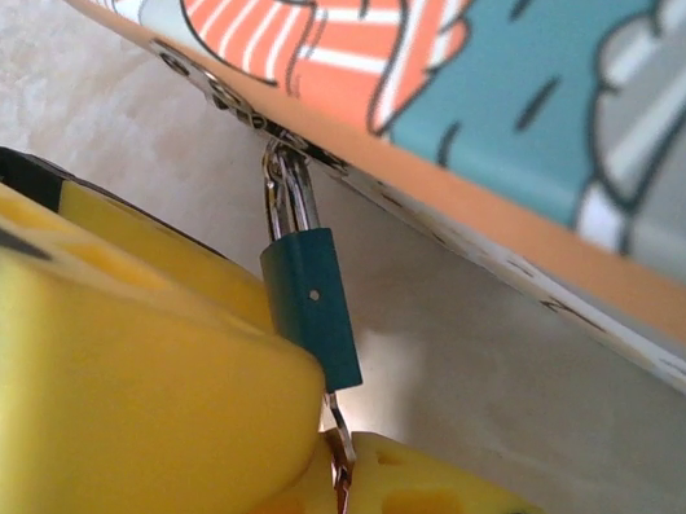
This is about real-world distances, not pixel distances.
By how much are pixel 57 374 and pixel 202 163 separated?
144 mm

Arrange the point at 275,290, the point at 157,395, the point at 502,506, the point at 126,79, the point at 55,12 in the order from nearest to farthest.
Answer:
the point at 157,395 → the point at 502,506 → the point at 275,290 → the point at 126,79 → the point at 55,12

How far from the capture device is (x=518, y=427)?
3.60 inches

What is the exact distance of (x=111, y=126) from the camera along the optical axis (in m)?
0.222

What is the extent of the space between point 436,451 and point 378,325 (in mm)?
29

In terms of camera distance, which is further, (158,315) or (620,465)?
(620,465)

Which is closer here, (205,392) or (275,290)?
(205,392)

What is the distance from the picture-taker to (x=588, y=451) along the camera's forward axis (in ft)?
0.276

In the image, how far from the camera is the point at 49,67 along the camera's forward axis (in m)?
0.292

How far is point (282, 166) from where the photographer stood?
0.090 metres

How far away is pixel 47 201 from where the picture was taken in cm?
10.0

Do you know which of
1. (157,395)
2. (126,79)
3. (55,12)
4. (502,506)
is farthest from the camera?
(55,12)

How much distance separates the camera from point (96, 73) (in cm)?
25.1

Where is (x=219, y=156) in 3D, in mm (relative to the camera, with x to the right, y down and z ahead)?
(-41, -34, 170)

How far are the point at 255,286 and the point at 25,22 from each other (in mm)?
364

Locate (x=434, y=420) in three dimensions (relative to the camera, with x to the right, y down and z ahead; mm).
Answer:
(18, 32, 100)

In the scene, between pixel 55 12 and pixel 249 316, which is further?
pixel 55 12

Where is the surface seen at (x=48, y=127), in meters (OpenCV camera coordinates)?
(-0.155, -0.068, 0.264)

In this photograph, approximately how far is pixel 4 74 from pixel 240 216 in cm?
29.4

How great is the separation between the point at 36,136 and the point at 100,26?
68mm

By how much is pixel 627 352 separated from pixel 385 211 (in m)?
0.061

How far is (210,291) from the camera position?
9.8cm

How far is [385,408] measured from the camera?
0.107 m
